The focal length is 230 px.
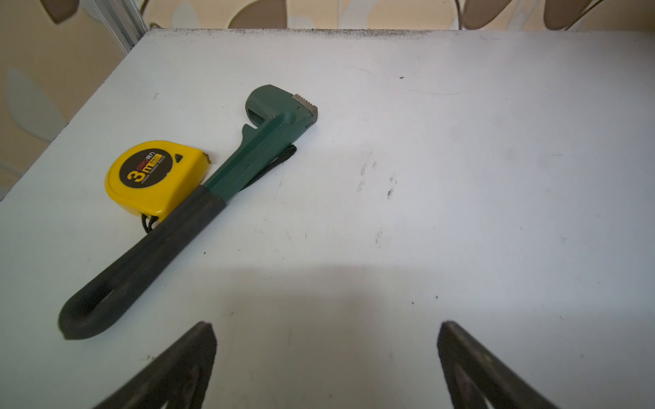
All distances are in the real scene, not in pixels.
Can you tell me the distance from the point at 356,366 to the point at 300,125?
175 millimetres

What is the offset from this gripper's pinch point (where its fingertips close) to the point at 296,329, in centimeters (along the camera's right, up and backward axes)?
(-1.8, -2.0, -4.0)

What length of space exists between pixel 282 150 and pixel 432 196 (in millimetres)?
130

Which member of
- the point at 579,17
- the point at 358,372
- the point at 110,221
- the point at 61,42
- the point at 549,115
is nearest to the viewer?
the point at 358,372

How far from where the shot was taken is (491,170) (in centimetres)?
19.7

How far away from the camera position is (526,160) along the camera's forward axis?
0.202 m

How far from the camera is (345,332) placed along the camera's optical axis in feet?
0.443

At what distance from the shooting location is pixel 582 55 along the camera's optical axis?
29.5 centimetres

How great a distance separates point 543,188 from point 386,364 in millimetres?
184

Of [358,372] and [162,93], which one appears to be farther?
[162,93]

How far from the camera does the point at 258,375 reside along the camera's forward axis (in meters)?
0.125

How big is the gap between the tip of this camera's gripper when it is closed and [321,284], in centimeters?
5.4

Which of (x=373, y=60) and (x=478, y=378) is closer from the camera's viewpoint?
(x=478, y=378)

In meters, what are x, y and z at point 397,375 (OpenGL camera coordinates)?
(0.039, -0.088, -0.124)

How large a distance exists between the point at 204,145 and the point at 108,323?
14.2 cm

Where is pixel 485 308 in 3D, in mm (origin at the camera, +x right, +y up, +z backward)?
(99, -61, -141)

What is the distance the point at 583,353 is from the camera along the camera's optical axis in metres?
0.129

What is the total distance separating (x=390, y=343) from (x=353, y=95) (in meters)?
0.222

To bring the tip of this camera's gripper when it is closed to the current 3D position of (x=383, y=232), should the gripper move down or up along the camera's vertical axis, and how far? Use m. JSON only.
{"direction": "up", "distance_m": 0.031}

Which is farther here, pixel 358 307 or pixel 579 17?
pixel 579 17

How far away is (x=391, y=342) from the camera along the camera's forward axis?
5.21 inches

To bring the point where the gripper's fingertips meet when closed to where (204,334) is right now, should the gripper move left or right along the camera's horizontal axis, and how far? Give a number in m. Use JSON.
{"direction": "left", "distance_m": 0.047}

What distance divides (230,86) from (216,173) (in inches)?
5.47

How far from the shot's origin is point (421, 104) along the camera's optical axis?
0.242 meters

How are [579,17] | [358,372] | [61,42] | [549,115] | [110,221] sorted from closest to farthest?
[358,372]
[110,221]
[549,115]
[61,42]
[579,17]

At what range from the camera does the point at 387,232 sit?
167 millimetres

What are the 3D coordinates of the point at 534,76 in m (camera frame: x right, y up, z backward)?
(0.247, 0.141, -0.270)
